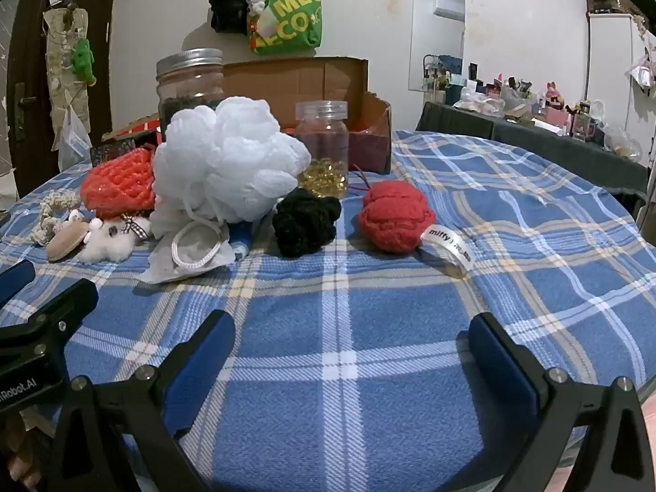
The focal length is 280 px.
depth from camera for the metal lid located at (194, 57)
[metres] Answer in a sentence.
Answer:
From the lens, the metal lid located at (194, 57) is about 0.147m away.
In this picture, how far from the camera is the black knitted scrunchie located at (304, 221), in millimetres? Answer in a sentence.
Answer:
The black knitted scrunchie located at (304, 221) lies at roughly 144mm from the camera.
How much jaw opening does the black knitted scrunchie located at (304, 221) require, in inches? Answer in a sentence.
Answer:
The width of the black knitted scrunchie located at (304, 221) is 1.4in.
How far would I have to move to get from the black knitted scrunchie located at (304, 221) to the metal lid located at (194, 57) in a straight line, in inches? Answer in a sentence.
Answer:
As the crow flies, the black knitted scrunchie located at (304, 221) to the metal lid located at (194, 57) is 5.8in.
